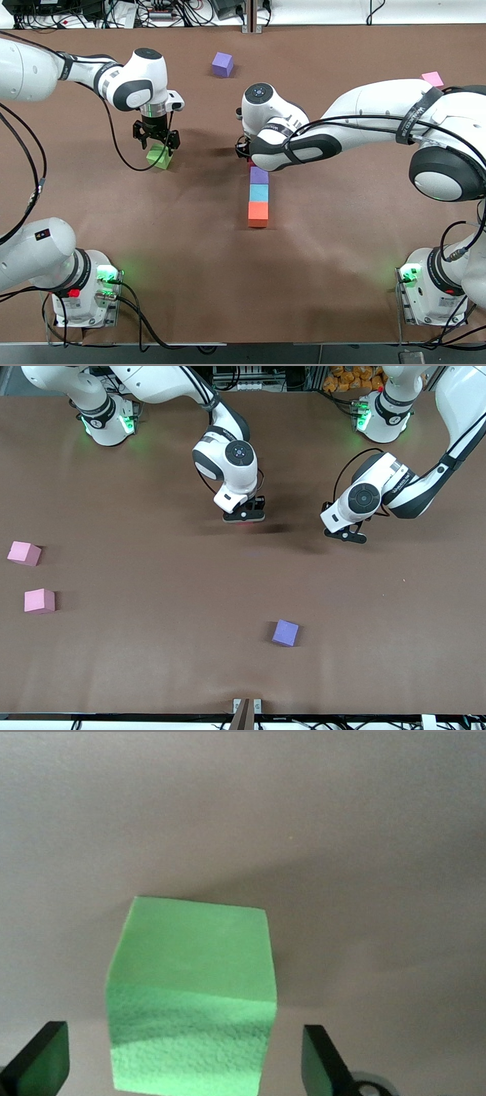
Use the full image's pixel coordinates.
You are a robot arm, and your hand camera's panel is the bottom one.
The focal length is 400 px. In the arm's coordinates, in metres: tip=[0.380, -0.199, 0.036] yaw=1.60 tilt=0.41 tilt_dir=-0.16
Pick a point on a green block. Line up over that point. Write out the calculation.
Green block: pixel (191, 997)
Going straight down, the gripper lands at: (186, 1044)
Offset right in the picture ≈ 0.006 m
Offset up in the picture ≈ 0.042 m
Picture right, in the arm's axes = (cos(yaw), sin(yaw)) = (cos(1.60), sin(1.60)) = (-0.029, 1.000)
Picture up, in the arm's axes = (-sin(yaw), cos(yaw)) = (-1.000, -0.029)
Move = offset right × picture right + offset up × picture up = 0.006 × (-0.029, 1.000) + 0.042 × (-1.000, -0.029) = (-0.042, 0.005) m
New position = tip + move = (0.380, -0.199) + (-0.042, 0.005) = (0.338, -0.194) m
Distance to move = √((-0.042)² + 0.005²) = 0.042 m
Lined up to begin with (within 0.02 m)? 0.042 ≥ 0.02, so no
